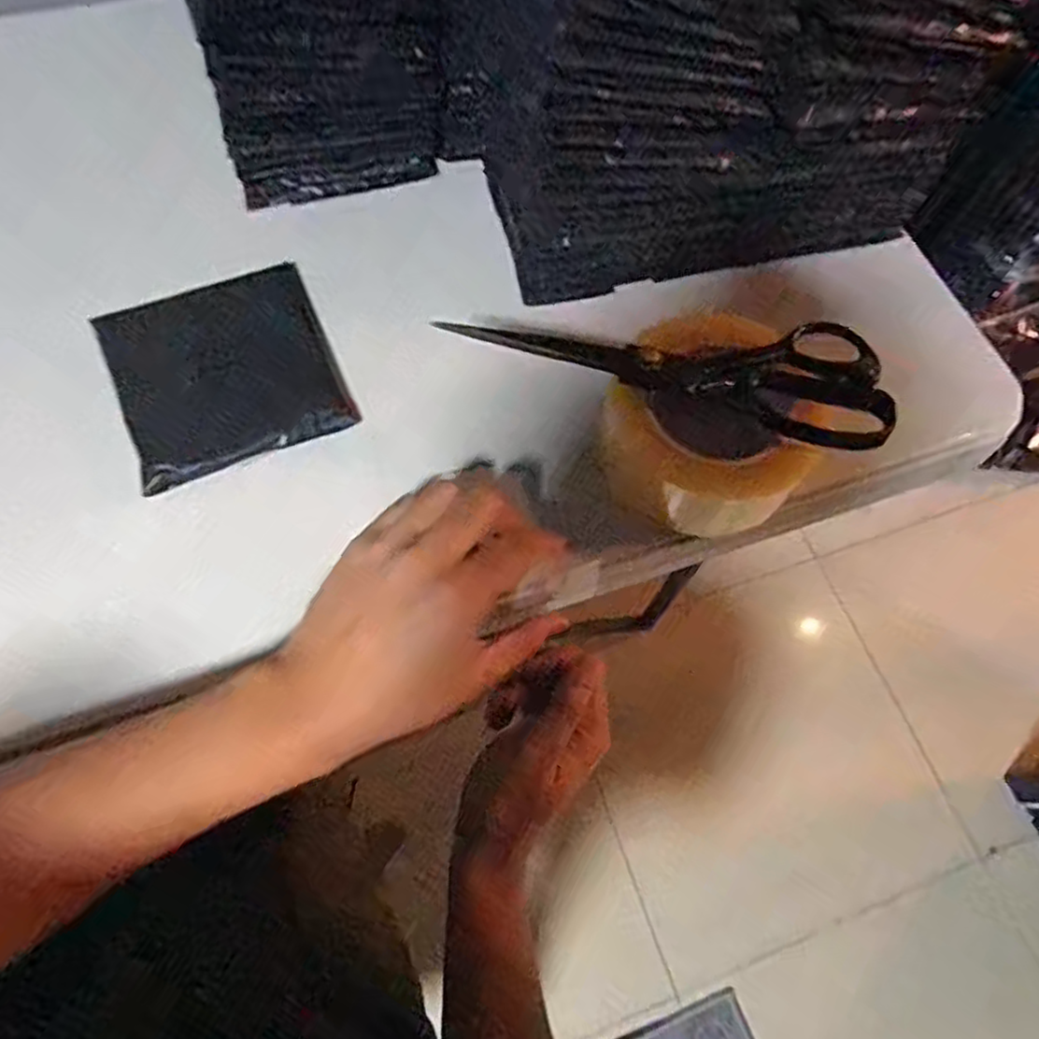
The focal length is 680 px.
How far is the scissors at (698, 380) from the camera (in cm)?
37.6
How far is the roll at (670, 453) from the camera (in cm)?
38.6
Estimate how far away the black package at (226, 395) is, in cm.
42.1
